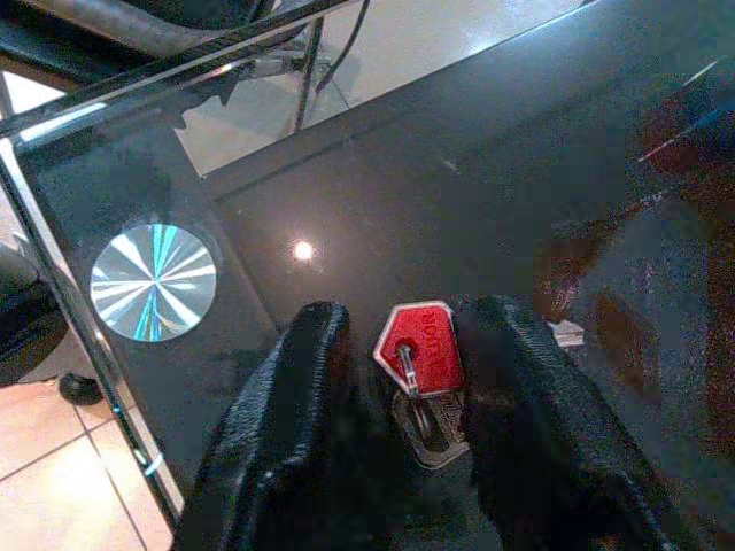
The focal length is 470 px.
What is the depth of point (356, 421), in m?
0.107
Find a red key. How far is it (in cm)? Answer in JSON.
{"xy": [419, 330], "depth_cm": 9.6}
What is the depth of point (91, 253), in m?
0.118
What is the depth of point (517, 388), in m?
0.070
